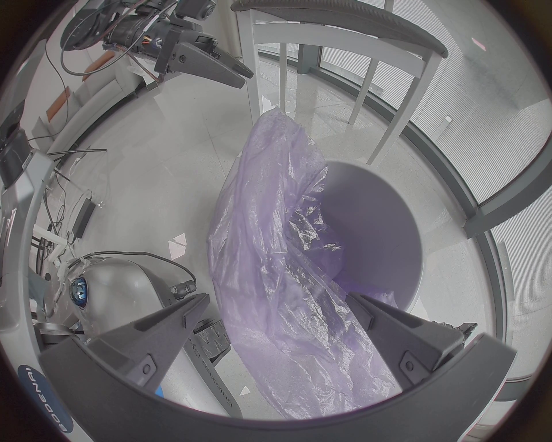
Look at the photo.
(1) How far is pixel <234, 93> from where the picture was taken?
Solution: 74.3cm.
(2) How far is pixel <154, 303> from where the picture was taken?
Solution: 14.3cm.
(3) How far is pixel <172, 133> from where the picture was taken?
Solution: 61.0cm.
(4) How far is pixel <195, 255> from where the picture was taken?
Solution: 38.3cm.
